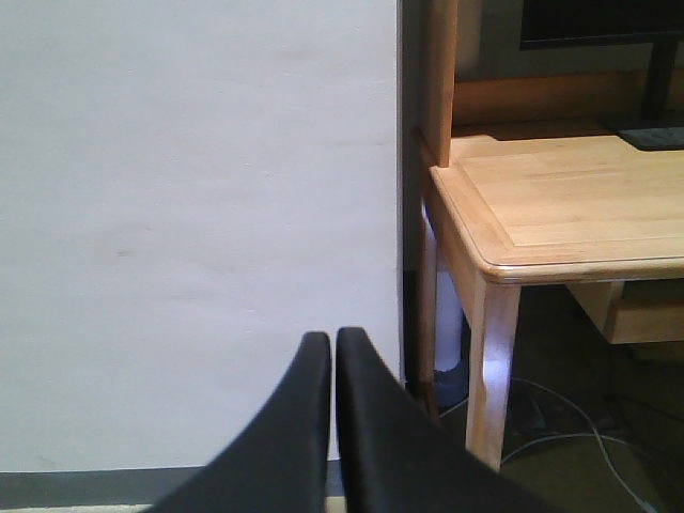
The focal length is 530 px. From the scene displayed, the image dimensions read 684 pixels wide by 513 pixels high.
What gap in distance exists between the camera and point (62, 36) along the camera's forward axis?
2.332ft

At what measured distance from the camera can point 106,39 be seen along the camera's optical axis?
71.3cm

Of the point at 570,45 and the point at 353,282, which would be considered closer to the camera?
the point at 570,45

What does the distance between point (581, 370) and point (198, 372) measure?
40.22 inches

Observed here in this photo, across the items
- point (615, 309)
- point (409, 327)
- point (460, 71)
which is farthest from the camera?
point (409, 327)

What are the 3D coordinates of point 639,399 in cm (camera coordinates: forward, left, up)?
(132.6, -76.6, -41.0)

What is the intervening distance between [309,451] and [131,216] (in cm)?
82.3

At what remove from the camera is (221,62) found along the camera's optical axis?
0.73 metres

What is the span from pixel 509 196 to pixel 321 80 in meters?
0.30

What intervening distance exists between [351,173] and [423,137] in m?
0.17

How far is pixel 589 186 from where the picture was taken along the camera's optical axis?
27.41 inches

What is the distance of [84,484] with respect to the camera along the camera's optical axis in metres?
1.08

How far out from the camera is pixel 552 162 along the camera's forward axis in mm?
778

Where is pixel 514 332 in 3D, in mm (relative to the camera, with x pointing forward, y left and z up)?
(583, -201, -109)

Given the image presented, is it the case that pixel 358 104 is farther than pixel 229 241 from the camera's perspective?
No

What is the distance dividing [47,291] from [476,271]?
27.97 inches

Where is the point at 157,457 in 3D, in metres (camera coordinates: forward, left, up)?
(1.077, 0.348, -0.452)

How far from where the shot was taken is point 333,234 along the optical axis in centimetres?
84.9

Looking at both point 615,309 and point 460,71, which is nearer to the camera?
point 615,309

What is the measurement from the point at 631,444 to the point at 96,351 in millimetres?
1165

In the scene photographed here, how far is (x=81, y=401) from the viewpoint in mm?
1010

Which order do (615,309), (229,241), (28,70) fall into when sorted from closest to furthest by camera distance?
(615,309), (28,70), (229,241)

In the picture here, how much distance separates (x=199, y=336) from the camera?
3.079 ft
